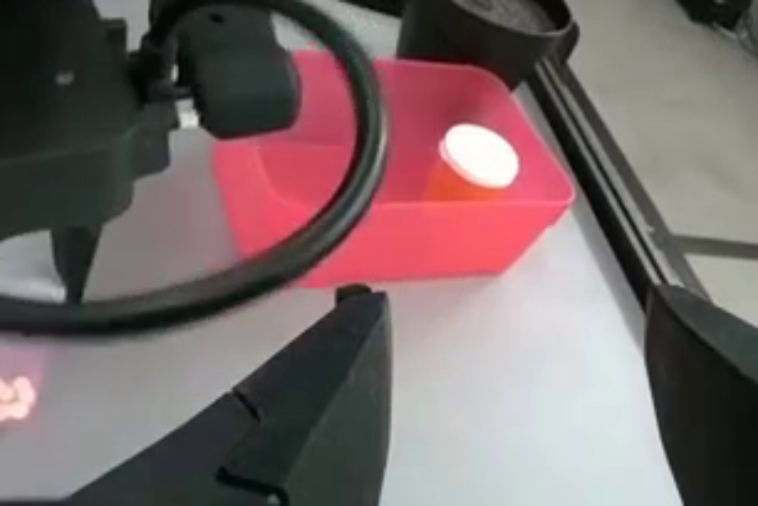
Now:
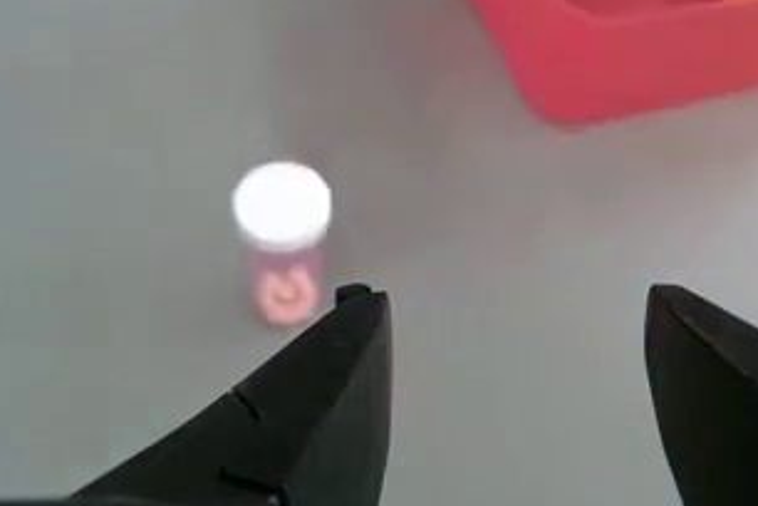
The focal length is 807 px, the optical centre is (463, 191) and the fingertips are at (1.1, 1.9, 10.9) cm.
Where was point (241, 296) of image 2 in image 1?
out of view
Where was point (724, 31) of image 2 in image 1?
[395, 225]
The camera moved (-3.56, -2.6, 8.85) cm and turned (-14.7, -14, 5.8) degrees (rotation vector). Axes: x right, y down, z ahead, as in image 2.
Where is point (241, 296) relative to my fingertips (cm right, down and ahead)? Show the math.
In image 1: out of view, so can't triangulate
Depth ≈ 26.4 cm
Right of the camera = (x − centre x) × depth / focal length = (241 − 463) × 26.4 / 807 = -7.3 cm
Down from the camera = (y − centre y) × depth / focal length = (296 − 191) × 26.4 / 807 = 3.4 cm
From the fingertips = (right, down, depth) − fingertips = (-7.3, 3.4, 26.4) − (1.1, 1.9, 10.9) = (-8.4, 1.5, 15.5) cm
Between the fingers? no
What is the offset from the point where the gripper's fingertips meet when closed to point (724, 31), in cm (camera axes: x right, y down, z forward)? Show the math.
In image 1: (395, 225)
Lens distortion: small
Corrected for the turn = (395, 225) rotated by (14.7, 14, -5.8) degrees = (588, 11)
Shift in x = 588 − 724 = -136 px
Pixels from centre = 588 − 463 = 125 px
Depth = (focal length × move right − pixels from centre × move ahead) / shift = (807 × (-3.56) − 125 × 8.85) / (-136) = (-2872.92 − 1106.25) / (-136) = -3979.17 / (-136) = 29.3 cm
Right of the camera ≈ 9.6 cm
Down from the camera ≈ -5.9 cm
From the fingertips = (right, down, depth) − fingertips = (9.6, -5.9, 29.3) − (1.1, 1.9, 10.9) = (8.5, -7.8, 18.4) cm
Between the fingers? no
